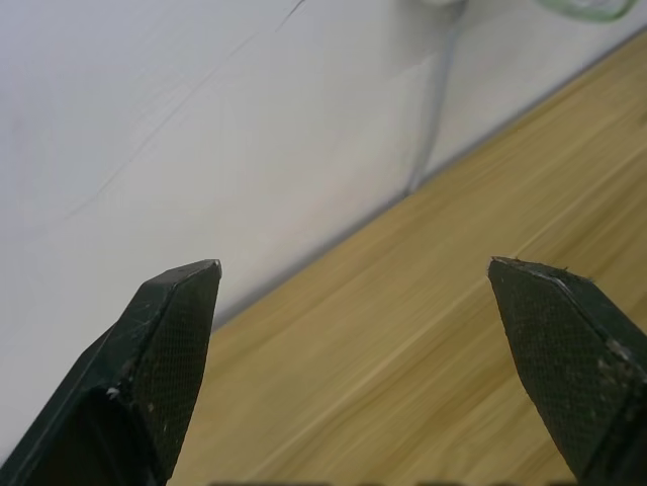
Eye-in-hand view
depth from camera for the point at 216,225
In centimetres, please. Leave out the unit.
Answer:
24.2
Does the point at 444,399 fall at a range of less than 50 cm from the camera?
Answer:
yes
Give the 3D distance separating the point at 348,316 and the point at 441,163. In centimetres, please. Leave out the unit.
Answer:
17.1
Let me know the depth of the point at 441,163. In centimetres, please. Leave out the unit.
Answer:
37.2
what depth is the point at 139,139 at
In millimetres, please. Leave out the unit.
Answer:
177
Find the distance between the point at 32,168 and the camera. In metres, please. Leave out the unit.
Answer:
0.158
